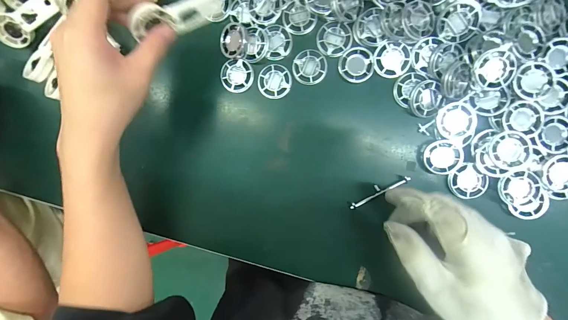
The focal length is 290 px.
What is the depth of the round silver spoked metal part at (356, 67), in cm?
32.6
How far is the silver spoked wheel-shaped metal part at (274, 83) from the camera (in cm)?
34.0
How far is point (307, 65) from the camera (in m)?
0.33
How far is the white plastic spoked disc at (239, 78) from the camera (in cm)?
34.4
